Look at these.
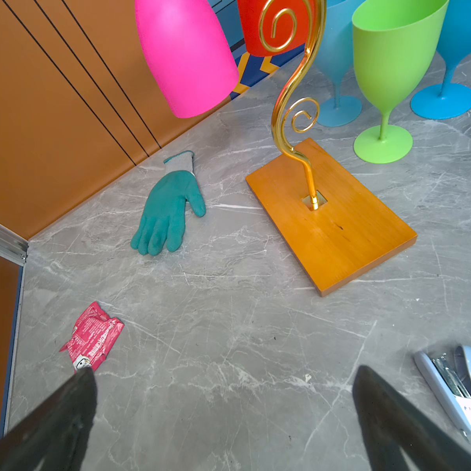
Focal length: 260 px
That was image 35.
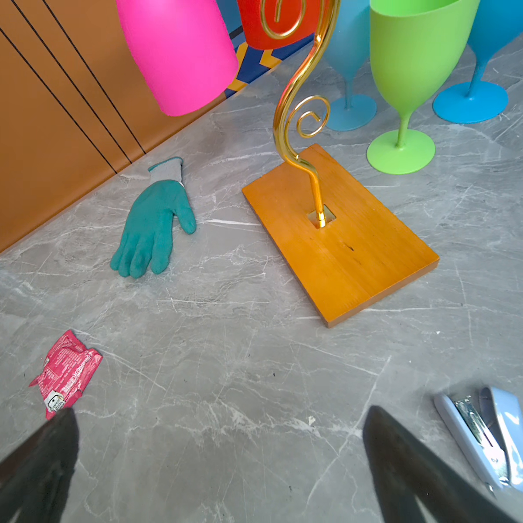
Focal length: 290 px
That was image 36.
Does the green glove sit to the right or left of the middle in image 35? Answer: left
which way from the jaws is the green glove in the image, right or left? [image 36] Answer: left
